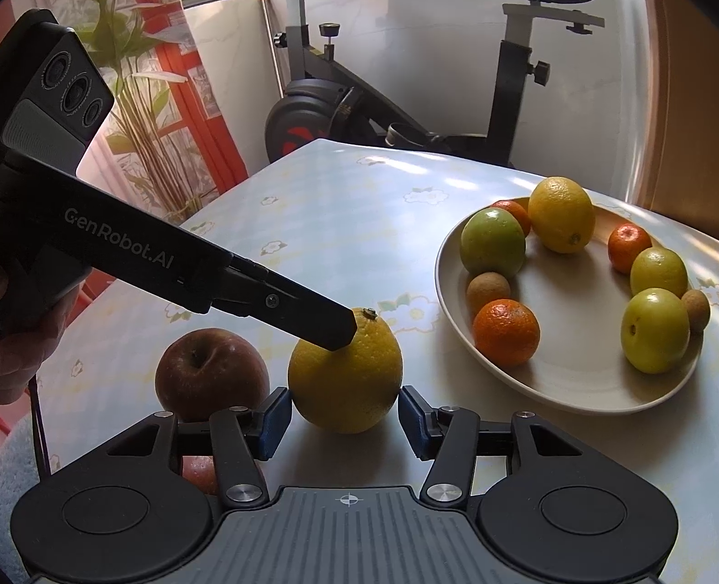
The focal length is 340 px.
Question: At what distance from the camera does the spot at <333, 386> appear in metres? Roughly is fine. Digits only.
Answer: 0.12

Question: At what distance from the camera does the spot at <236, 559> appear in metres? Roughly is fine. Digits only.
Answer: 0.04

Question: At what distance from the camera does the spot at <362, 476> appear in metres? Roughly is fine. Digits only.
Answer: 0.15

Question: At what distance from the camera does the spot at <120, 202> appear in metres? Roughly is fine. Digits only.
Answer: 0.07

